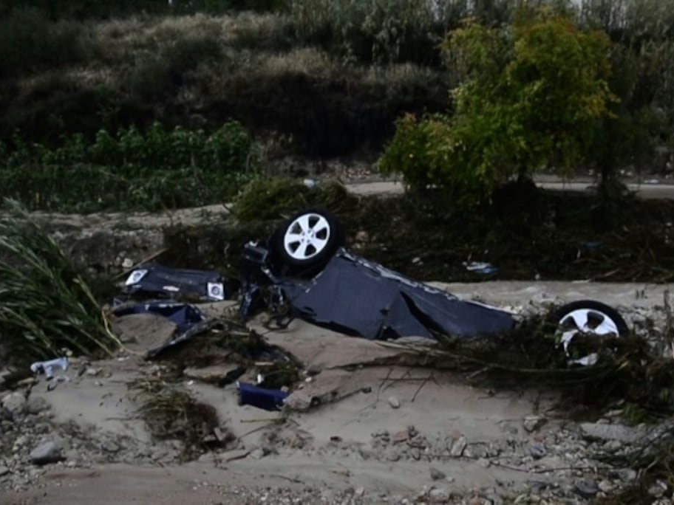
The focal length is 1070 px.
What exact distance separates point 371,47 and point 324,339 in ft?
51.8

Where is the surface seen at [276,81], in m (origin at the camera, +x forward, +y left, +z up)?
(22.03, 1.24, 3.50)

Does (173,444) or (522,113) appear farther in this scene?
(522,113)

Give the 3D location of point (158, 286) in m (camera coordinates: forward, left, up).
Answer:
(11.00, 1.81, -0.35)

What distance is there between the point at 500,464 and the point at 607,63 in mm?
7255

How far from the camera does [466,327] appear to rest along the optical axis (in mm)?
8445

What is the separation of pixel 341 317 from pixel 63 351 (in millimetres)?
2191

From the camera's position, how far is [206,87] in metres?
22.7

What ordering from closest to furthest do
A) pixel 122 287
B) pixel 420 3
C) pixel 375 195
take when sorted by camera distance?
pixel 122 287 < pixel 375 195 < pixel 420 3

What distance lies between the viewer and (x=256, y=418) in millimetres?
7118

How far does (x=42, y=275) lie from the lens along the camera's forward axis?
8.67 m

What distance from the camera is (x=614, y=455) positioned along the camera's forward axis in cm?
647

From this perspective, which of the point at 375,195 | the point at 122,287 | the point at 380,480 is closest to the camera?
the point at 380,480

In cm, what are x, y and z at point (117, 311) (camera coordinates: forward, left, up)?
(927, 188, -51)

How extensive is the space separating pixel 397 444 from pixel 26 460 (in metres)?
2.28

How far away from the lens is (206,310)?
974 cm

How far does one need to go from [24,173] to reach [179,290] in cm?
641

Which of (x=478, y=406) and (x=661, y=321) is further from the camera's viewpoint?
(x=661, y=321)

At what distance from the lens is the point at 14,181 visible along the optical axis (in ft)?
53.0

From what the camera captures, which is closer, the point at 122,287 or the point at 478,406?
the point at 478,406

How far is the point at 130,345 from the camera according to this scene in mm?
8526

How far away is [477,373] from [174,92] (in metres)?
16.7

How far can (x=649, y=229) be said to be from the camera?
43.4ft
